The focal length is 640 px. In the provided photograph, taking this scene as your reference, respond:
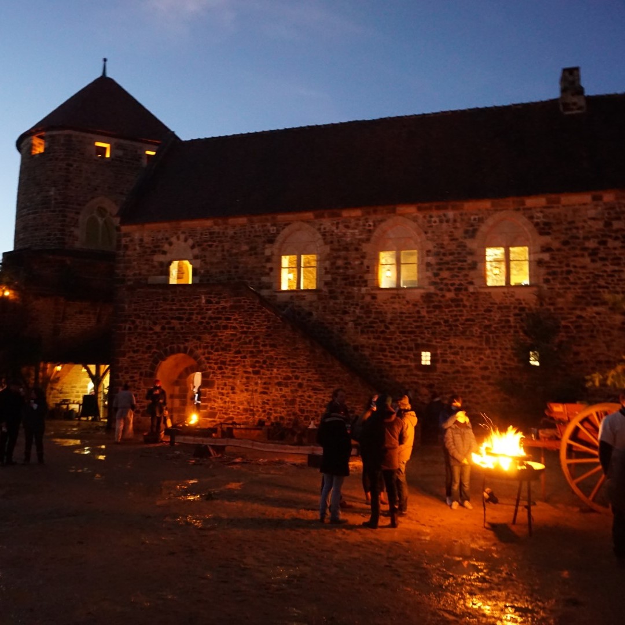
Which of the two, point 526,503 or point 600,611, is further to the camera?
point 526,503

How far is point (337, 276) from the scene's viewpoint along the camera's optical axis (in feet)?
61.7

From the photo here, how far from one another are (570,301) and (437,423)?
187 inches

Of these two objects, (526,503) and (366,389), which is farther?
(366,389)

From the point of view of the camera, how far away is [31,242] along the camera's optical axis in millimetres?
28266

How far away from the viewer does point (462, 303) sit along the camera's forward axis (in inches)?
694

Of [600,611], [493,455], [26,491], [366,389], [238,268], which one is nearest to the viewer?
[600,611]

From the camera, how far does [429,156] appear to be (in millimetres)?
19688

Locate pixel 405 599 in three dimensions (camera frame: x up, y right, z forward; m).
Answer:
(-2.27, 0.74, 5.09)

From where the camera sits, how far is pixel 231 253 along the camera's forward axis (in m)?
19.9

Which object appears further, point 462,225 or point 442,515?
point 462,225

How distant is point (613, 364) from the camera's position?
1622cm

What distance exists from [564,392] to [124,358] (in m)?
11.9

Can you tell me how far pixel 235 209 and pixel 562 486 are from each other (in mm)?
12978

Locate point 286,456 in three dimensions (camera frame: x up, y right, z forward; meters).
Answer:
(-3.19, -0.58, 14.24)

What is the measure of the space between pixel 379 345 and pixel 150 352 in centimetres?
646

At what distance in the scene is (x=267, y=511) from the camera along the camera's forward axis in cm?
827

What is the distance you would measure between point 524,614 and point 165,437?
12821 mm

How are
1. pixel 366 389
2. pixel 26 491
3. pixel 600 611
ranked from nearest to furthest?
pixel 600 611 → pixel 26 491 → pixel 366 389

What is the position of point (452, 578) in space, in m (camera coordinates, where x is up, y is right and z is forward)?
(-2.35, 1.23, 5.66)

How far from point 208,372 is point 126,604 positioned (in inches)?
506

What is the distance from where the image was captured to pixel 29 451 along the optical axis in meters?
12.0

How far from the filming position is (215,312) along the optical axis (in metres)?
17.5
